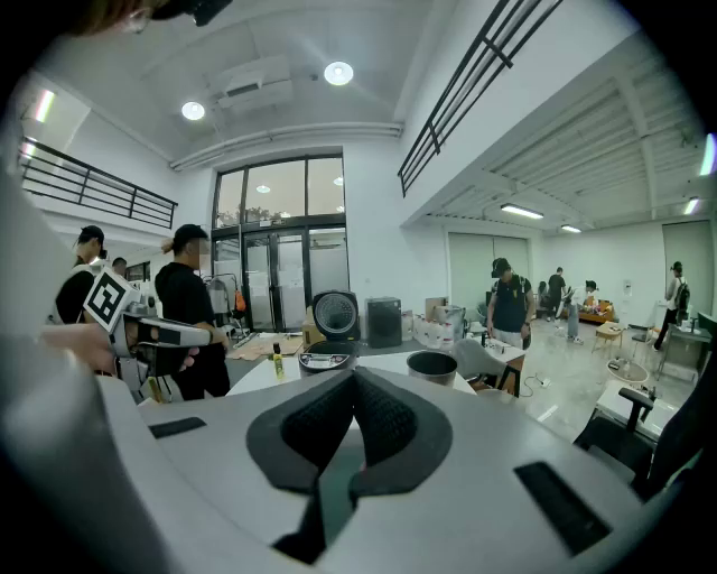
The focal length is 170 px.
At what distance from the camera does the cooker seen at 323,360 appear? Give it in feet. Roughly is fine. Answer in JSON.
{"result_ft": 2}
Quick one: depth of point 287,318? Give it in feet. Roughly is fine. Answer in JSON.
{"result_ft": 12}
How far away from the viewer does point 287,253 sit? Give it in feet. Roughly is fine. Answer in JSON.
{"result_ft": 12}
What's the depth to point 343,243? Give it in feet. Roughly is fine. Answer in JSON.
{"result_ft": 12}
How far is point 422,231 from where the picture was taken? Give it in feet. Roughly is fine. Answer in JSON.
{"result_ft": 12}
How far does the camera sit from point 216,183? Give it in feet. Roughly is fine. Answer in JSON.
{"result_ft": 11}
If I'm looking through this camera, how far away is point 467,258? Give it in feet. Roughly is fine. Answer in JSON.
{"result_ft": 12}
